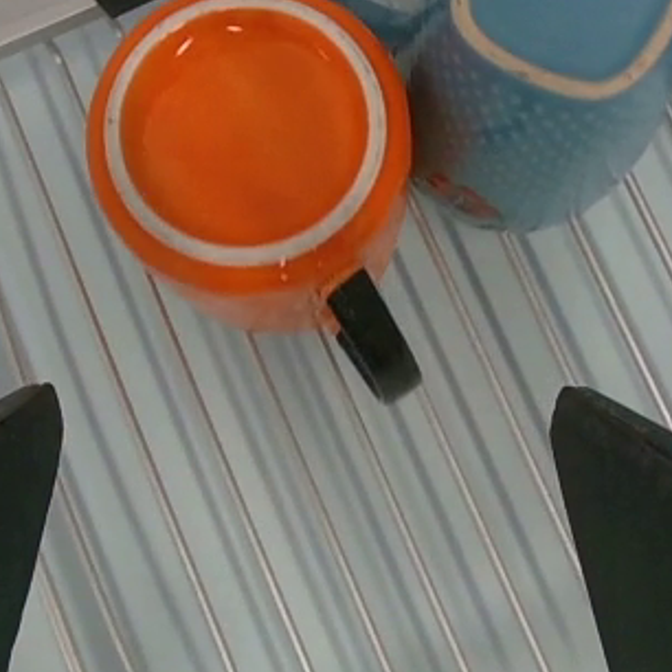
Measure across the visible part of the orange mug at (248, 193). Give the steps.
True span ≈ 7.5 cm
Edges: (99, 199), (401, 187)
Span in the image = √((401 − 99)² + (199 − 187)²) = 302 px
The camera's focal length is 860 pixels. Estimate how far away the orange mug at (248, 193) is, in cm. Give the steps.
Depth = focal length × true span ÷ span in the image = 860 × 7.5 ÷ 302 = 21.4 cm
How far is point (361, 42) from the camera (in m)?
0.215
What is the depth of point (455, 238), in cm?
33.5
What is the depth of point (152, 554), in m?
0.330
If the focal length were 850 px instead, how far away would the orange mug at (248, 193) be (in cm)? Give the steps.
Depth = focal length × true span ÷ span in the image = 850 × 7.5 ÷ 302 = 21.1 cm
